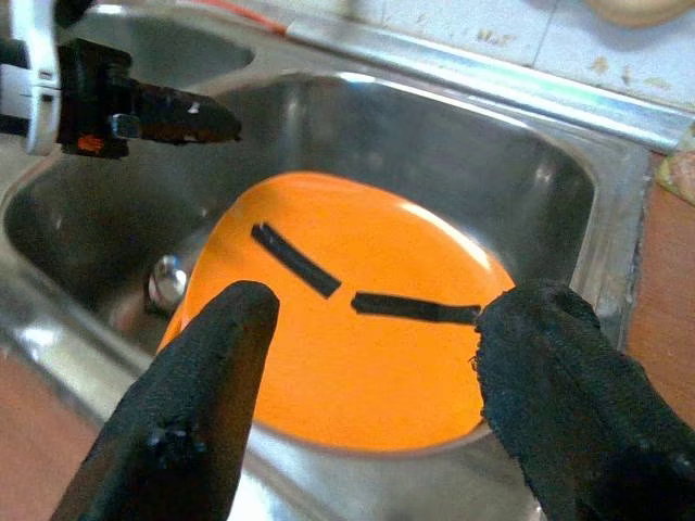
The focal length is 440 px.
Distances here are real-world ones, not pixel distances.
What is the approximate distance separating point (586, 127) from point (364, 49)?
0.25m

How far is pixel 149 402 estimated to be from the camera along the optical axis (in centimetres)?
6.3

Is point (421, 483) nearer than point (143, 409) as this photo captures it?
No

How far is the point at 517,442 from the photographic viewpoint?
8.4 centimetres

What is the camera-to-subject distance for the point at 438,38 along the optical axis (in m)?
0.48

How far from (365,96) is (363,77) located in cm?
1.9

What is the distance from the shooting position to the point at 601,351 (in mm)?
70

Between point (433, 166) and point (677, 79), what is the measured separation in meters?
0.23

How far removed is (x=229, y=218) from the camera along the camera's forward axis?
0.34 meters

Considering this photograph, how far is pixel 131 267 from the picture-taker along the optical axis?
1.277 ft

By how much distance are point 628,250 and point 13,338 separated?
13.29 inches

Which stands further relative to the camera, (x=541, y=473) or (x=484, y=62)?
(x=484, y=62)

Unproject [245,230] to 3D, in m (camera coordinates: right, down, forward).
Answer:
(-0.078, -0.020, 0.339)

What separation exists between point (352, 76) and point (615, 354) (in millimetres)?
445

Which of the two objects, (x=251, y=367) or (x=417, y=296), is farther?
(x=417, y=296)

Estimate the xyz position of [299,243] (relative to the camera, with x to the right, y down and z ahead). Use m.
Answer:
(-0.038, -0.010, 0.350)

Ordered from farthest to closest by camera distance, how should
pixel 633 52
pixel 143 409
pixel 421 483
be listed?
pixel 633 52 → pixel 421 483 → pixel 143 409

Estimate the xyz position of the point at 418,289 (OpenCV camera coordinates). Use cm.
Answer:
(5.4, 2.5, 32.9)

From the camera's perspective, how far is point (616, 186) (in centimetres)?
32.9

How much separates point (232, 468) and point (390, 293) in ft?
0.83

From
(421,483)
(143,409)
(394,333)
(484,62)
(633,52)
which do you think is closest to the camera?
(143,409)

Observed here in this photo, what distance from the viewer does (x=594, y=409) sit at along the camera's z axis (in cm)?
6.3

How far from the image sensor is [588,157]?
1.174 feet
